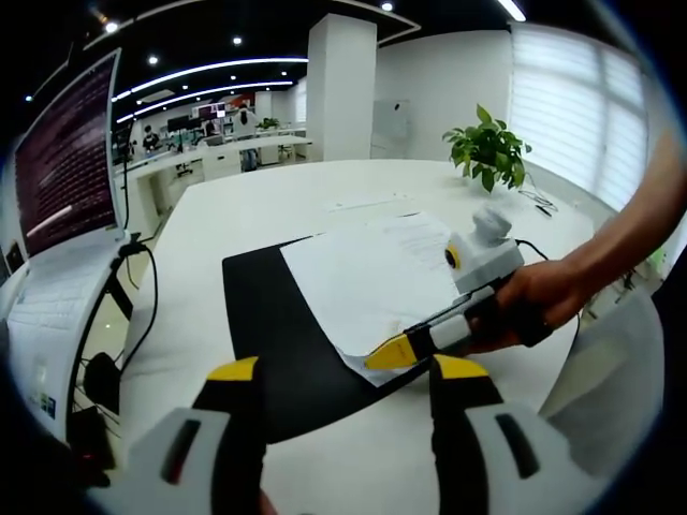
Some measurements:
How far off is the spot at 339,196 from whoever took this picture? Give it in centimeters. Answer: around 64.4 cm
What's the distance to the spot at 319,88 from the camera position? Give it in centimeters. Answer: around 227.3 cm
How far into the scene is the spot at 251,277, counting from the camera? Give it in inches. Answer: around 13.3 in
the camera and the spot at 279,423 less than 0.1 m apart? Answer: no
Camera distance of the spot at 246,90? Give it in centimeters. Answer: around 524.7 cm
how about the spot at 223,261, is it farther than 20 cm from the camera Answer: yes
